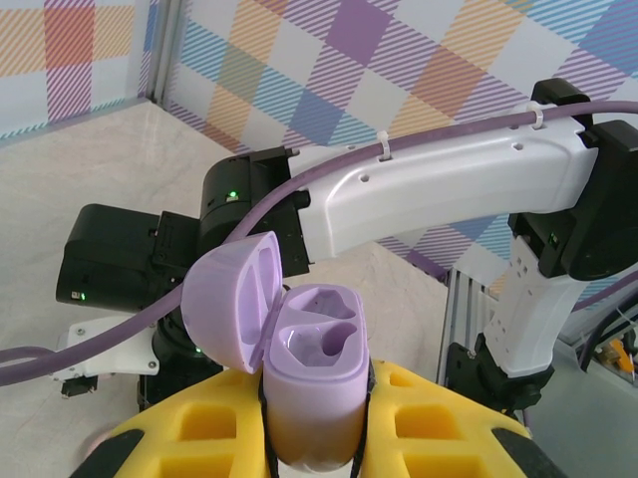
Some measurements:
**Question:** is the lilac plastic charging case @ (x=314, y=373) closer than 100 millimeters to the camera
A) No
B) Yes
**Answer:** B

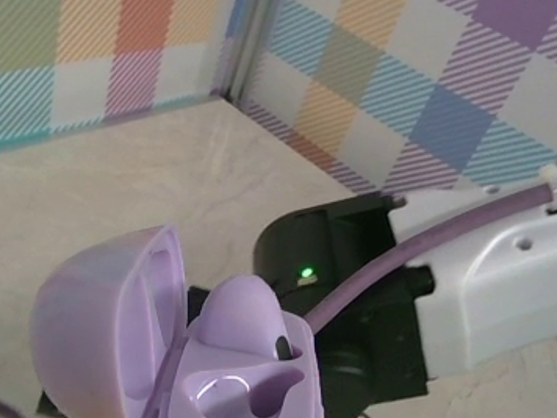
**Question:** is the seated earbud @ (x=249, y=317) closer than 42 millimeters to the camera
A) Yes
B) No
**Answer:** B

